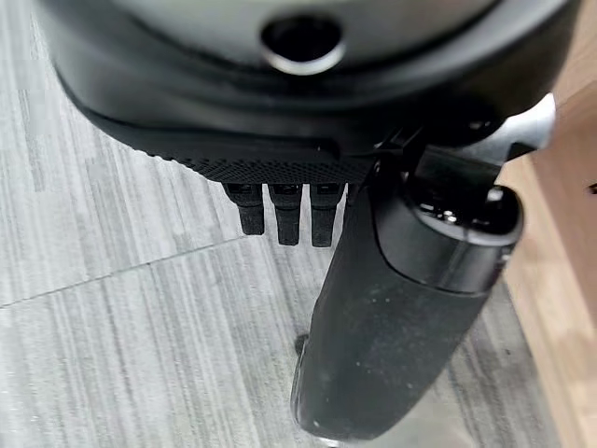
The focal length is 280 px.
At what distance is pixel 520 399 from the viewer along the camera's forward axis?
632 mm

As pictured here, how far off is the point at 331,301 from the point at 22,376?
0.780m

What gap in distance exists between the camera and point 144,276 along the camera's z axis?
0.596m

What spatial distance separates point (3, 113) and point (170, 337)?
0.634 metres

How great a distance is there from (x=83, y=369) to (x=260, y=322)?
1.158ft

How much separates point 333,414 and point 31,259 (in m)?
0.762

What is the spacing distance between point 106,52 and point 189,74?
0.48 inches

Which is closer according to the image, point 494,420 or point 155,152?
point 155,152

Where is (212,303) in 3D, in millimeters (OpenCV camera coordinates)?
(-211, 145, 600)

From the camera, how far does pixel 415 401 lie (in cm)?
8.3

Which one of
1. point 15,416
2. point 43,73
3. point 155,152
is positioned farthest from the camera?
point 43,73

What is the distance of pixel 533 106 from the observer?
0.057 meters

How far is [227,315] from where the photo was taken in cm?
60.0

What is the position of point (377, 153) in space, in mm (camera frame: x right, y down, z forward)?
(15, -19, 64)

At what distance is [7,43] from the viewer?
65.0 centimetres

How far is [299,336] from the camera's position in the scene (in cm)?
60.7

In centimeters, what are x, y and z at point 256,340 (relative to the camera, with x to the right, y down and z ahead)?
(-11.6, 22.1, 59.9)

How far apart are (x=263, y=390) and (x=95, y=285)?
0.408 metres

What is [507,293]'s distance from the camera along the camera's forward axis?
0.664 metres

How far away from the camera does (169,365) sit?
0.574m

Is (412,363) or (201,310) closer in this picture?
(412,363)

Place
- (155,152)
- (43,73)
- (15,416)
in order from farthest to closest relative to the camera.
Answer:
(43,73)
(15,416)
(155,152)

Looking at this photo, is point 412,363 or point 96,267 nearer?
point 412,363
